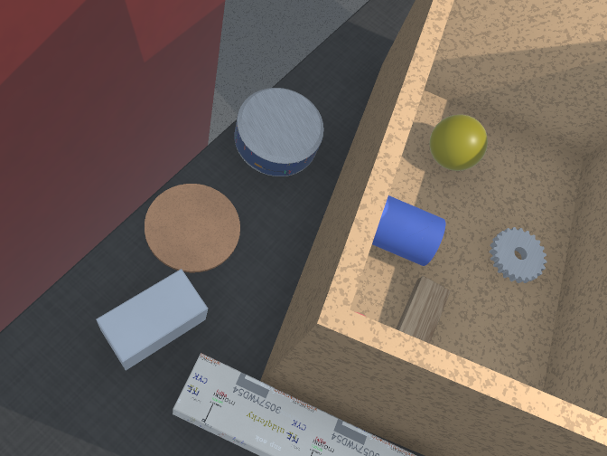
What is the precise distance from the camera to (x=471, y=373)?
0.317 meters

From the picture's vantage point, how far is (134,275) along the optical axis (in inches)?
20.54

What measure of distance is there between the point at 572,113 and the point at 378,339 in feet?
1.407

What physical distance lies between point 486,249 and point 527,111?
16.0 cm

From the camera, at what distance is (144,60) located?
0.979 meters

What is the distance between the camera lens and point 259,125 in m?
0.567

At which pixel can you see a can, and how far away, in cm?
[278,131], 56.9 cm

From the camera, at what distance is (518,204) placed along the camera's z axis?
2.075ft

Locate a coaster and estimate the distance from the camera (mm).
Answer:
(191,228), 546 mm

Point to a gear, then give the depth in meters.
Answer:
(509, 260), 0.593 meters

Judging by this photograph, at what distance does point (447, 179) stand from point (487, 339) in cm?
16.8

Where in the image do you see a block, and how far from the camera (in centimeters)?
(153,318), 47.2 centimeters

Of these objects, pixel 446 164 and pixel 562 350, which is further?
pixel 446 164

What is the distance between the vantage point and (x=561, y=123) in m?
0.641

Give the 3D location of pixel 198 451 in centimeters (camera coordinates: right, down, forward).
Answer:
(-8.5, 17.9, 47.8)

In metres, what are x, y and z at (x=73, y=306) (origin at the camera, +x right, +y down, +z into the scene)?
(-0.195, 0.066, 0.501)

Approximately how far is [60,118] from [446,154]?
595 millimetres

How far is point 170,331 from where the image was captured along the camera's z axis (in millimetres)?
471

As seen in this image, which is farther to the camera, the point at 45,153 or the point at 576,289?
the point at 45,153

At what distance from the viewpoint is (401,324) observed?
538mm

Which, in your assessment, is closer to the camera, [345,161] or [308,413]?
[308,413]
